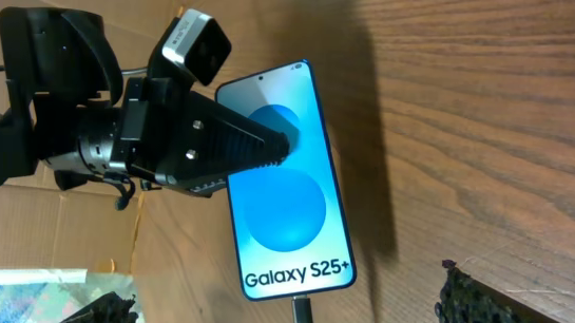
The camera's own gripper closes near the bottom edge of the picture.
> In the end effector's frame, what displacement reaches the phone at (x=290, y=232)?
right: 1.2 cm / down: 4.5 cm / forward: 11.5 cm
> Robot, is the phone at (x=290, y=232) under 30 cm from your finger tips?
yes
